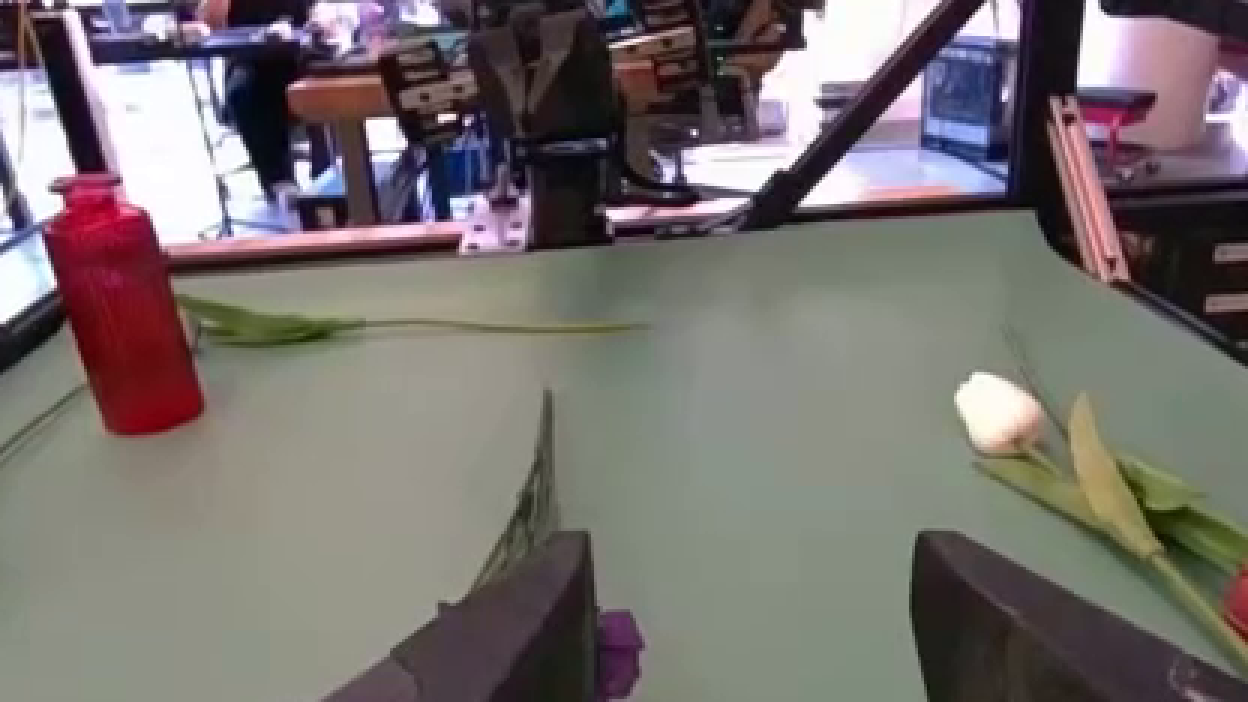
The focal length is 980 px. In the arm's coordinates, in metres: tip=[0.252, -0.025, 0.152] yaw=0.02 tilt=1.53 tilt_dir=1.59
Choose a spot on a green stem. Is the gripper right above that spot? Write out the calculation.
Green stem: pixel (1183, 592)
Where the gripper would land: below the picture
Offset right in the picture ≈ 0.171 m
Offset up in the picture ≈ 0.204 m
Picture right, in the arm's axes = (cos(yaw), sin(yaw)) = (cos(0.02), sin(0.02)) = (1.000, 0.020)
Picture up, in the arm's axes = (-sin(yaw), cos(yaw)) = (-0.020, 1.000)
Move = offset right × picture right + offset up × picture up = 0.171 × (1.000, 0.020) + 0.204 × (-0.020, 1.000) = (0.167, 0.207) m
Goal = tip + move = (0.252, -0.025) + (0.167, 0.207) = (0.419, 0.182) m
Distance to move = √(0.167² + 0.207²) = 0.266 m
Lined up (within 0.02 m)? 0.266 ≥ 0.02, so no
